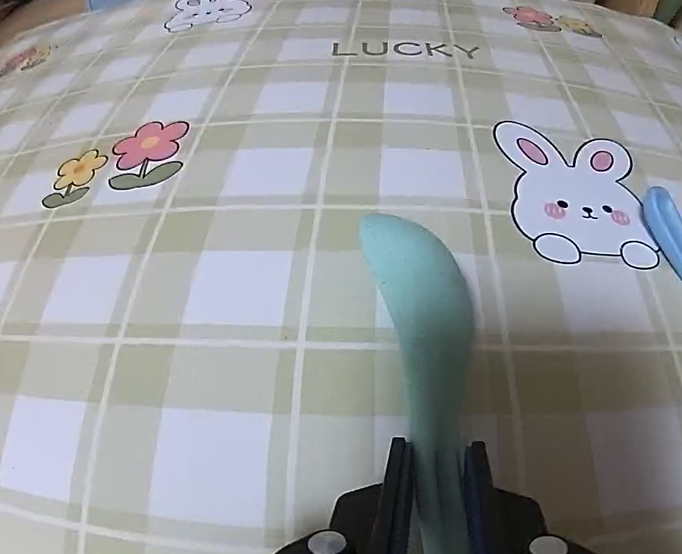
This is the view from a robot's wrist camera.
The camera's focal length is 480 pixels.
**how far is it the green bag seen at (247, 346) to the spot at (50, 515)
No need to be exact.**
Green bag not visible.

**Camera distance of the spot at (588, 27)? No need to be exact.**
~0.33 metres.

**What's the distance between the spot at (156, 329) and the spot at (422, 272)? No need to be exact.**
~0.09 metres.

**What's the z-distance of the green spoon from the camera? No need to be exact.**
~0.15 metres.

